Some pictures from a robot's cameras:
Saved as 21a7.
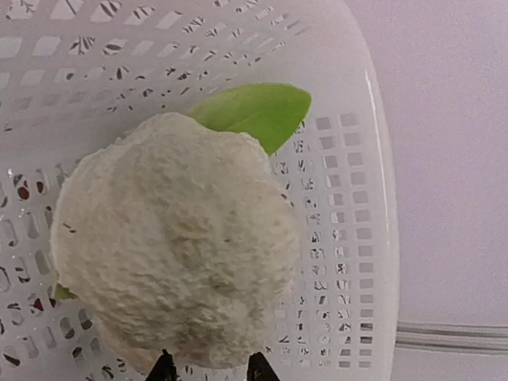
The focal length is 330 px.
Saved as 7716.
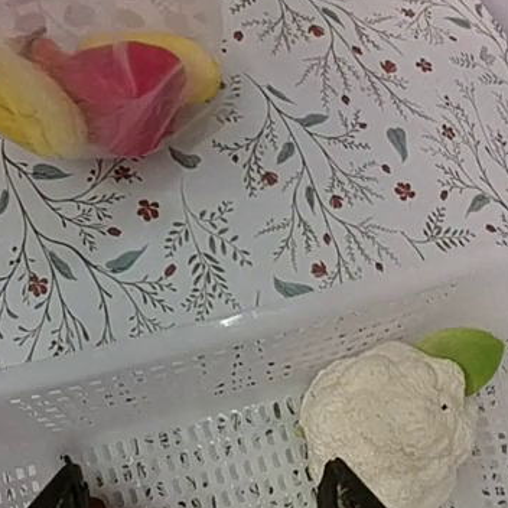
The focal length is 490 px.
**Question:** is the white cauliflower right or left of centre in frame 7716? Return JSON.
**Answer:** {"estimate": "right"}

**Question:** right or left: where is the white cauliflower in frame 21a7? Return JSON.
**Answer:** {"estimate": "left"}

